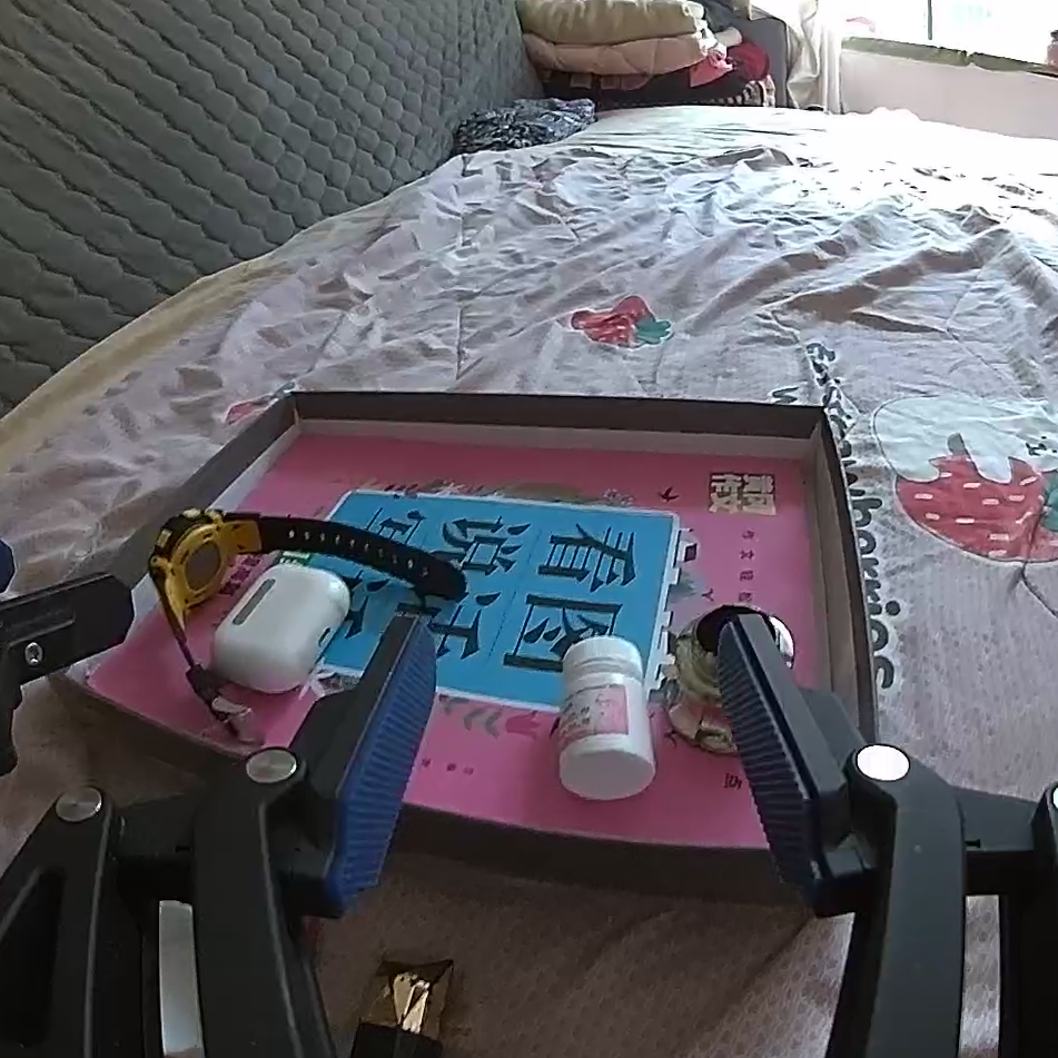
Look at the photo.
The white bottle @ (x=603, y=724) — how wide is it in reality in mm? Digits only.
25
